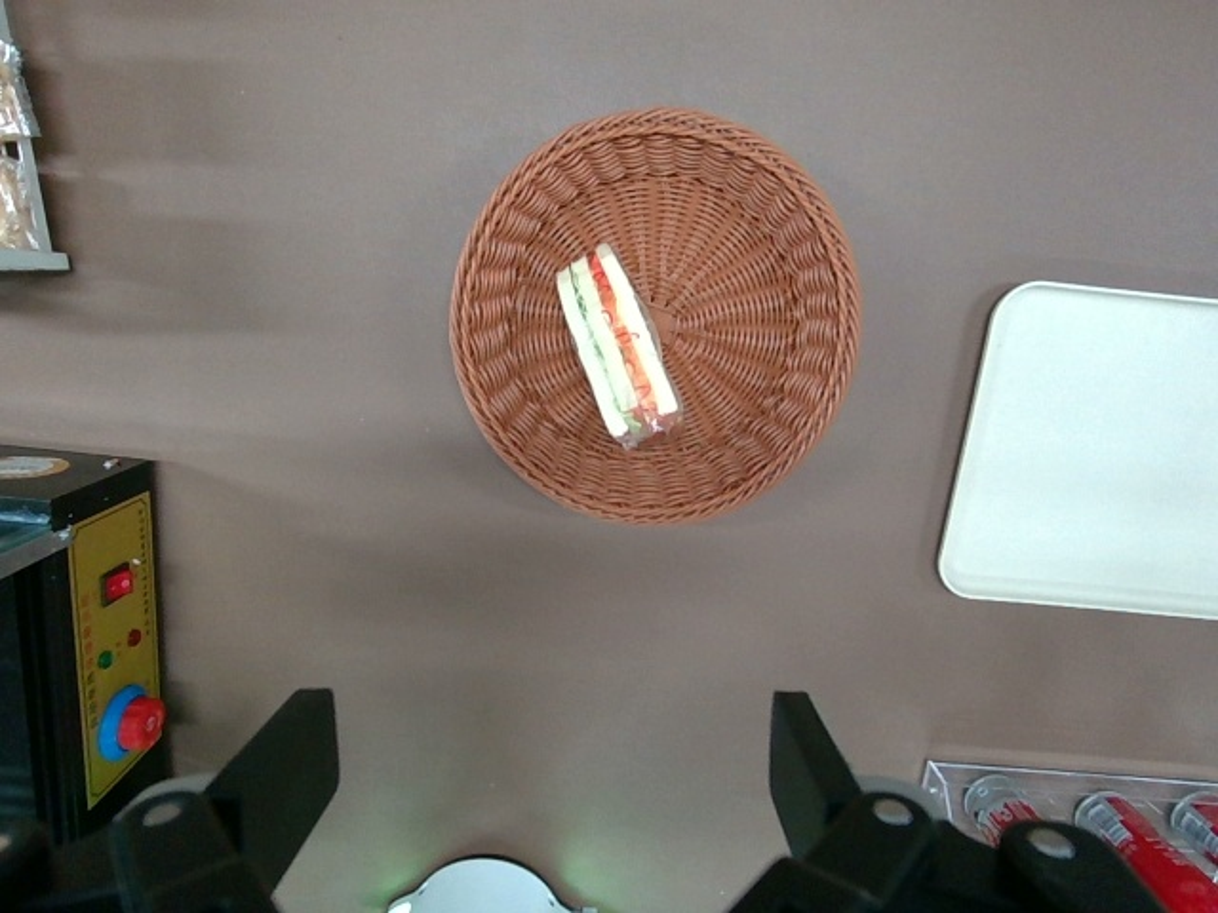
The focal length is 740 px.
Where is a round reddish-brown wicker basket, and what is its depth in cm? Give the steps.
Position in the image: (762, 286)
Opposite edges: (508, 464), (801, 171)
Span in pixels = √((801 − 508)² + (464 − 171)²) = 414 px
True span ≈ 29.3 cm
Distance from the camera = focal length × true span ÷ span in pixels = 740 × 29.3 ÷ 414 = 52.4 cm
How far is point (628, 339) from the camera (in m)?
0.492
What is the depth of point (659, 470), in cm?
59.0
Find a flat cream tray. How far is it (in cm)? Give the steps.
Position in the image: (1095, 459)
Opposite edges: (1075, 608), (1103, 288)
Span in pixels = √((1103 − 1075)² + (608 − 288)²) = 321 px
True span ≈ 27.1 cm
Distance from the camera = focal length × true span ÷ span in pixels = 740 × 27.1 ÷ 321 = 62.5 cm
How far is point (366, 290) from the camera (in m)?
0.576
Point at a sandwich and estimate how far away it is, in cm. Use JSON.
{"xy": [613, 347], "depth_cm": 49.2}
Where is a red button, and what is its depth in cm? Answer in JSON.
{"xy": [118, 584], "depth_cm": 56.9}
